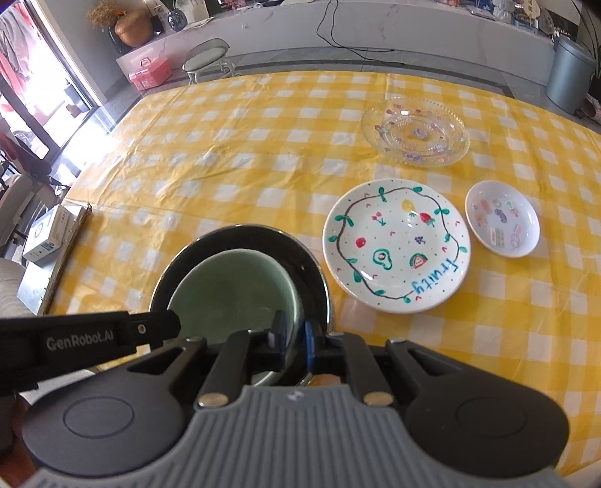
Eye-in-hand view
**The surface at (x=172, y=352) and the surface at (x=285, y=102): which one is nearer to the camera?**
The surface at (x=172, y=352)

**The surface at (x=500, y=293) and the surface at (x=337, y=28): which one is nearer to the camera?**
The surface at (x=500, y=293)

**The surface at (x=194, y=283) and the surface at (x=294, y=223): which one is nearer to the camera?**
The surface at (x=194, y=283)

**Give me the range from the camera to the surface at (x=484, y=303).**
22.2 centimeters

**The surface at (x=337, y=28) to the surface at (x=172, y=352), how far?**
173.9 centimeters

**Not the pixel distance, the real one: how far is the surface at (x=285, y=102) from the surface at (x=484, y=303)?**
40.9 centimeters

